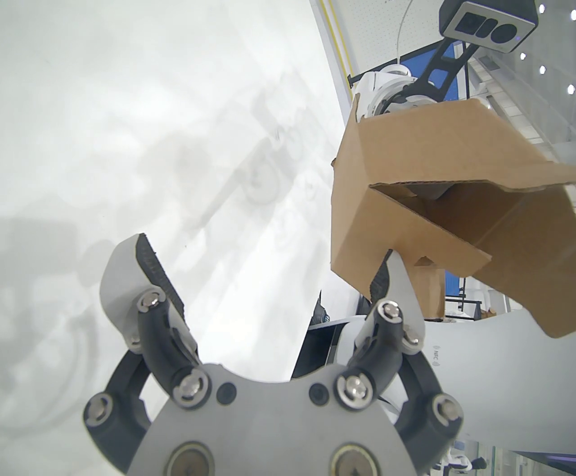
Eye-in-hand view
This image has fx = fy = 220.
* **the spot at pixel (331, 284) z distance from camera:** 191 cm.
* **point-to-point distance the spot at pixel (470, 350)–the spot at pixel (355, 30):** 308 cm.
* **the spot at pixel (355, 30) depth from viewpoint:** 216 cm.
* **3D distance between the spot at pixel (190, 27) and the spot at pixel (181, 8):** 2 cm.
